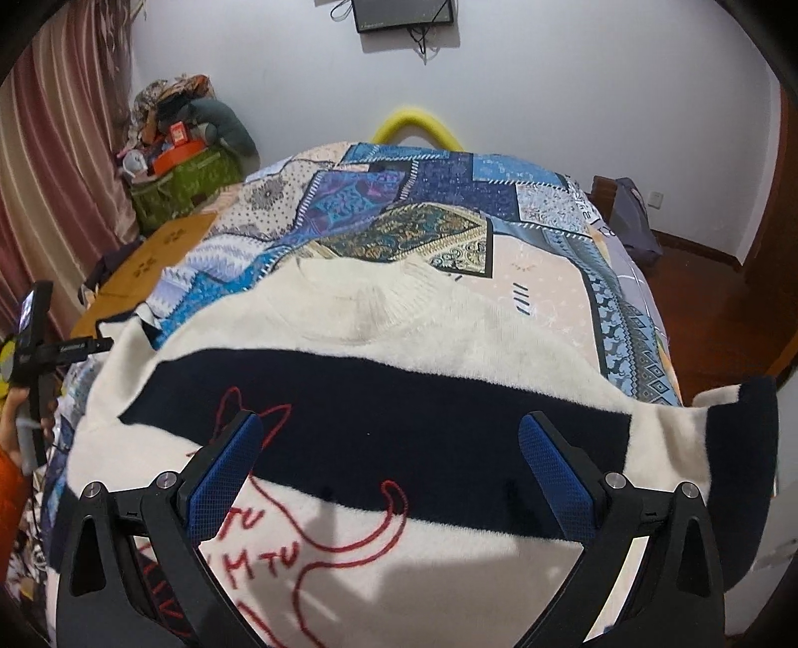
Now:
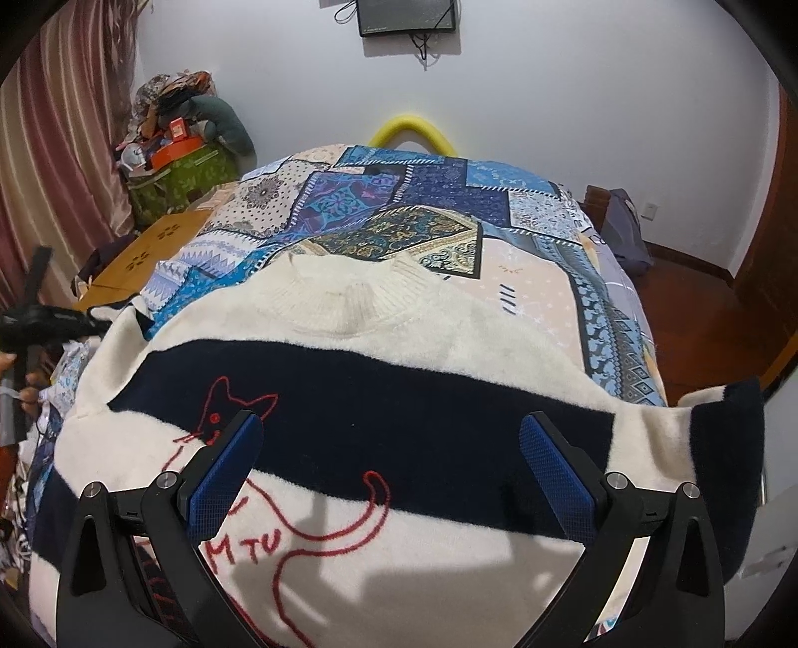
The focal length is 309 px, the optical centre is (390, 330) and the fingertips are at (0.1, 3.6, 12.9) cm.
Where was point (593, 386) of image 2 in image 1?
[609, 386]
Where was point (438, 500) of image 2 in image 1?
[455, 508]
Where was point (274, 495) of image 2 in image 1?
[290, 508]
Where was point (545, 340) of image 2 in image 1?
[560, 340]
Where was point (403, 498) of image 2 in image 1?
[420, 507]
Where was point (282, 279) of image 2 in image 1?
[290, 284]
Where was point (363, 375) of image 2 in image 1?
[377, 382]
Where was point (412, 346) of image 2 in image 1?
[426, 351]
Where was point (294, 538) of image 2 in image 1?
[312, 550]
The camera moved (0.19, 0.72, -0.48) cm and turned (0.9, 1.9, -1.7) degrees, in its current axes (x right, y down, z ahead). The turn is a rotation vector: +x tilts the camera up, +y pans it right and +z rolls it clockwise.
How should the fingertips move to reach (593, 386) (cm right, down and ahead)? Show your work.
Match in image 1: (609, 386)
Lens distortion: too large to triangulate
Depth by eye ≈ 17.8 cm
Right of the camera ≈ 14.1 cm
Down from the camera ≈ 3.9 cm
Offset = (right, down, depth) - fingertips = (14.1, 3.9, 17.8) - (0.1, 3.6, 12.9) = (14.0, 0.3, 4.9) cm
Would closing now pinch that exact spot? no
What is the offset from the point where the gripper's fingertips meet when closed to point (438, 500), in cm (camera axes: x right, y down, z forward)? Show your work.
Match in image 1: (455, 508)
Lens distortion: too large to triangulate
Depth by eye ≈ 15.6 cm
Right of the camera ≈ 2.8 cm
Down from the camera ≈ 9.7 cm
Offset = (right, down, depth) - fingertips = (2.8, 9.7, 15.6) - (0.1, 3.6, 12.9) = (2.7, 6.1, 2.7) cm
Would closing now pinch that exact spot? no
